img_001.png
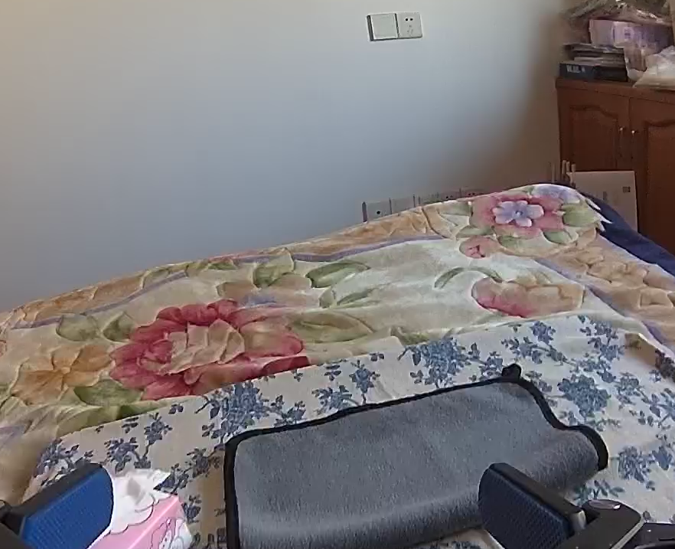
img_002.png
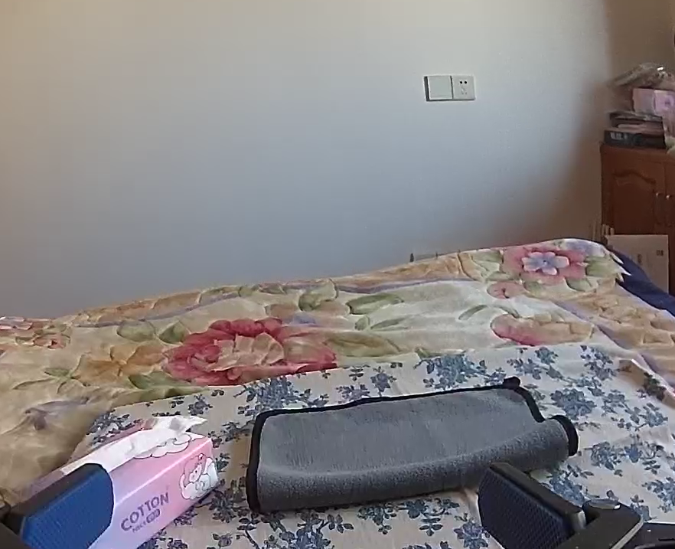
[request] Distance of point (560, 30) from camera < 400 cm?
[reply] Yes.
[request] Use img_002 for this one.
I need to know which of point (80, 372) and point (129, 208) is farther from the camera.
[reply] Point (129, 208).
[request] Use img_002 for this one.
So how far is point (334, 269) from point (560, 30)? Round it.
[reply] 119 cm.
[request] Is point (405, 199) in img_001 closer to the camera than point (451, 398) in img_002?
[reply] No.
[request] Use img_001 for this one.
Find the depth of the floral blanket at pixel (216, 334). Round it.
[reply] 77 cm.
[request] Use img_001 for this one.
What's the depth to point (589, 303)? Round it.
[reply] 73 cm.
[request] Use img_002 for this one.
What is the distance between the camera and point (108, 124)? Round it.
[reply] 168 cm.
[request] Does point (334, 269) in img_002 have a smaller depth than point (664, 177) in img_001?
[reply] No.
